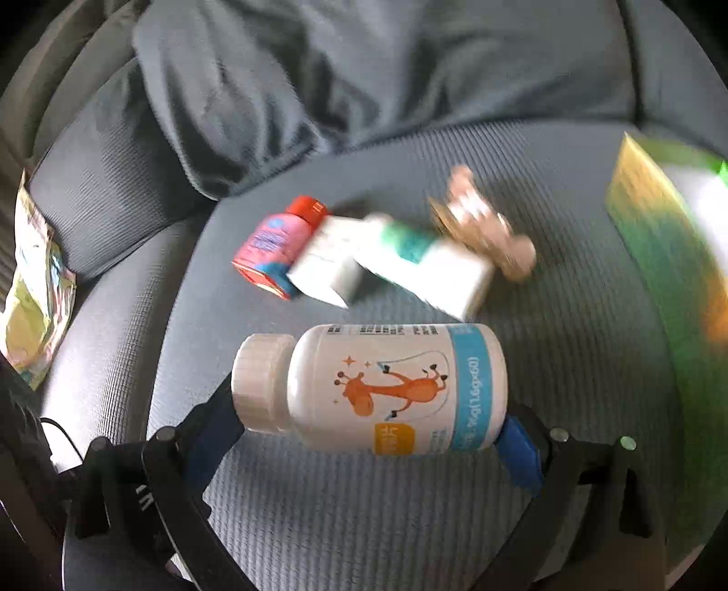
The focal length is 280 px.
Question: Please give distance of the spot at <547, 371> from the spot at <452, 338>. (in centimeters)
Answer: The spot at <452, 338> lies at a distance from the spot at <547, 371> of about 8.3cm.

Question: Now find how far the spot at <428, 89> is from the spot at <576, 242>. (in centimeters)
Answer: The 3D distance between the spot at <576, 242> and the spot at <428, 89> comes to 20.5cm.

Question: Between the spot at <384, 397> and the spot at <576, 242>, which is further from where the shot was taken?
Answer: Seen from the camera, of the spot at <576, 242> and the spot at <384, 397> the further one is the spot at <576, 242>.

